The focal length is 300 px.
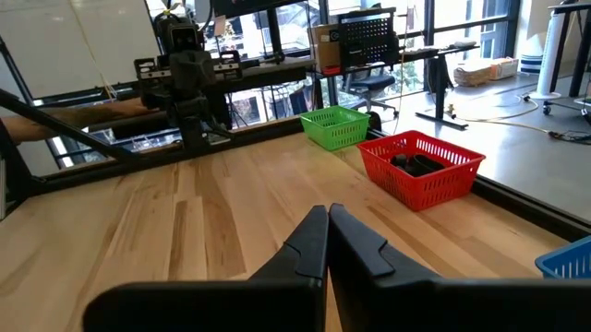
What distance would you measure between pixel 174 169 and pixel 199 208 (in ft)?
0.77

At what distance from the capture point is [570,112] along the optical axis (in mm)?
2873

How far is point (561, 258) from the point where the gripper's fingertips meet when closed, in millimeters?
220

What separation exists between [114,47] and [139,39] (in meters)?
0.23

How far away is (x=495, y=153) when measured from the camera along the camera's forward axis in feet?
7.63

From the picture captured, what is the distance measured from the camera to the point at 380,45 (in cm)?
236.3

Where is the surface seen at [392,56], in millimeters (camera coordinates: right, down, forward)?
(740, -888, 2422)

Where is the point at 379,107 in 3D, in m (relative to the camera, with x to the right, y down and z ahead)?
(0.989, -0.749, 3.826)

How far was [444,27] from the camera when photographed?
4.08m

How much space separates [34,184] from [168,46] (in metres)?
0.42

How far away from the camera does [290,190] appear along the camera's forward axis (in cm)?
49.9

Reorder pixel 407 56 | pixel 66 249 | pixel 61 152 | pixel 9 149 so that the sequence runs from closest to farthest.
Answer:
pixel 66 249, pixel 9 149, pixel 407 56, pixel 61 152

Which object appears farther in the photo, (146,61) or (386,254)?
(146,61)

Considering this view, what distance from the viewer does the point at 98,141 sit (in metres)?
0.65

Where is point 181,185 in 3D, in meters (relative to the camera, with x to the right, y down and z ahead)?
(-0.232, 0.038, 0.579)

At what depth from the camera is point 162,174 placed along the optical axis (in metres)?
0.65

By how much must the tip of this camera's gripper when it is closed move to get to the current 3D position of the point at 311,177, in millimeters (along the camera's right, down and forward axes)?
(7, 2, 422)

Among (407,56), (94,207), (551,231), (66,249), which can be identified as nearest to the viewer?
(551,231)

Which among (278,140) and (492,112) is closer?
(278,140)

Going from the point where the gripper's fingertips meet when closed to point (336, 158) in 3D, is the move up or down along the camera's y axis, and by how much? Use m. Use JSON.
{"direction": "up", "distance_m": 0.034}

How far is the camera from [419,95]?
157.98 inches

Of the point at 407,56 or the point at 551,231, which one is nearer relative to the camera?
the point at 551,231

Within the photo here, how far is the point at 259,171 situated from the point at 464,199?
36.0 cm

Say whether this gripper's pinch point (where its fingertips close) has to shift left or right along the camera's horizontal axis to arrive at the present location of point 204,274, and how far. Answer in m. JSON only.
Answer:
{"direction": "left", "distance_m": 0.121}

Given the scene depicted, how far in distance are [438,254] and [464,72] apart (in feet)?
14.96

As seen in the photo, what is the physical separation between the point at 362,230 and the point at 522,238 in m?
0.33

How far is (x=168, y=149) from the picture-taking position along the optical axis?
0.73 meters
